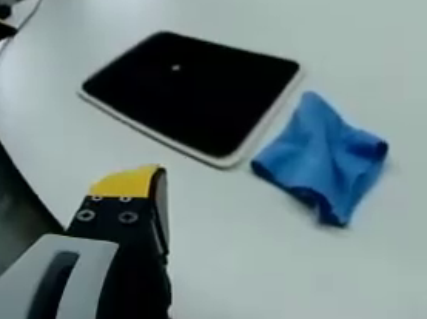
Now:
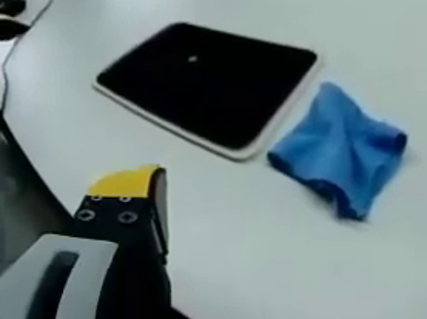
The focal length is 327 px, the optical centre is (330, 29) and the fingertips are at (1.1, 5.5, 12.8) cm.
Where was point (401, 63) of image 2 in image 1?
[382, 73]
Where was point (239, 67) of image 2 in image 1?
[222, 76]
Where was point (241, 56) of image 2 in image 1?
[224, 65]
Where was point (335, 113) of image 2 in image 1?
[316, 122]
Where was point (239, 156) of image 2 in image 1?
[223, 164]
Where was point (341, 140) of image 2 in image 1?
[322, 149]
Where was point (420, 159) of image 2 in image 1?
[399, 168]
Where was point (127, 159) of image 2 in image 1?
[112, 166]
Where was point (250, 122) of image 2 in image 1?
[233, 130]
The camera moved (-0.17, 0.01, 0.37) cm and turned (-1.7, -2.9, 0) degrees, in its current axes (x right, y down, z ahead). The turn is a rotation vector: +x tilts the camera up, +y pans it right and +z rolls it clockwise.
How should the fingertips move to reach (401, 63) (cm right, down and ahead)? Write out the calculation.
Same point in image 1: (382, 73)
Lens distortion: small
Without the rotation = (382, 73) rotated by (1.7, 2.9, 0) degrees = (399, 64)
Disparity in x = 399 − 401 = -2 px, too small to triangulate
Depth by eye ≈ 35.6 cm
Right of the camera ≈ 7.8 cm
Down from the camera ≈ 3.9 cm
Offset = (right, down, depth) − fingertips = (7.8, 3.9, 35.6) − (1.1, 5.5, 12.8) = (6.7, -1.6, 22.8) cm
Is that point where the fingertips would close? no
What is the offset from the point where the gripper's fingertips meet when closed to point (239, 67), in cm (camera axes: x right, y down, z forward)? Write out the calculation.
Same point in image 1: (222, 76)
Lens distortion: small
Without the rotation = (222, 76) rotated by (1.7, 2.9, 0) degrees = (240, 65)
Disparity in y = 65 − 67 = -2 px, too small to triangulate
Depth by eye ≈ 33.7 cm
Right of the camera ≈ -9.7 cm
Down from the camera ≈ 4.0 cm
Offset = (right, down, depth) − fingertips = (-9.7, 4.0, 33.7) − (1.1, 5.5, 12.8) = (-10.8, -1.5, 20.9) cm
Is that point where the fingertips would close? no
